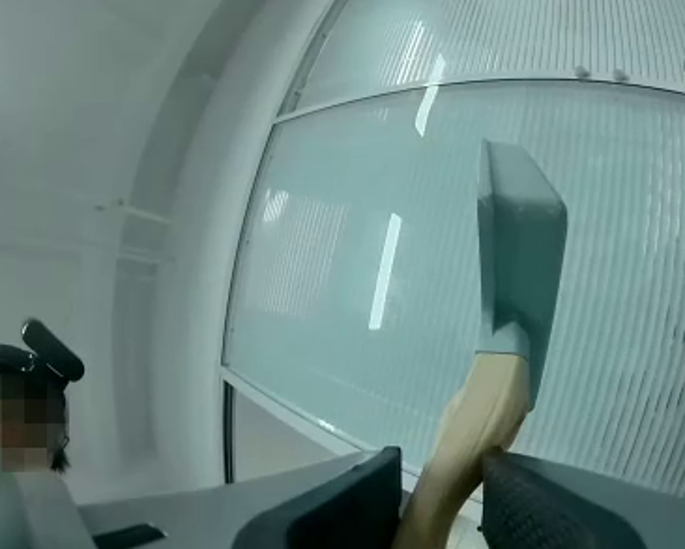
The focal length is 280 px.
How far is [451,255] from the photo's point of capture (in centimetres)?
62.3

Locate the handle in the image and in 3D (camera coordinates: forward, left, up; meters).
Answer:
(455, 452), at (0.089, -0.040, -0.069)

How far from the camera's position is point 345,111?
97.2 cm

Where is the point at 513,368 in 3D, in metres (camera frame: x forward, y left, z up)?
(0.089, -0.063, -0.035)

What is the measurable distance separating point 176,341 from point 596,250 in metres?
2.00

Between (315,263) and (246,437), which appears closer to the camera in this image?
(315,263)

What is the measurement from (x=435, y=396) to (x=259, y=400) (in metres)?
0.72

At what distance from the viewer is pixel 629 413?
307 mm

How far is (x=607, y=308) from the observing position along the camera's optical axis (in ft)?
1.24

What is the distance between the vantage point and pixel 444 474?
0.288ft

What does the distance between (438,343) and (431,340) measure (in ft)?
0.07

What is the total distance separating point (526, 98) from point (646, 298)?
0.56 metres

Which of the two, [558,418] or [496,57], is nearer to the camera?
[558,418]

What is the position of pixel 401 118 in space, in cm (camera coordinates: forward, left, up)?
(79.7, -15.0, 46.6)

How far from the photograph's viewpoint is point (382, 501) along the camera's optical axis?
85 millimetres

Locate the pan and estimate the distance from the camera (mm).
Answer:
[521, 253], 91 mm

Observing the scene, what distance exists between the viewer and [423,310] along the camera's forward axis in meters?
0.65

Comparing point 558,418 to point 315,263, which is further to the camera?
point 315,263

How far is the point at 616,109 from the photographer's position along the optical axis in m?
0.41
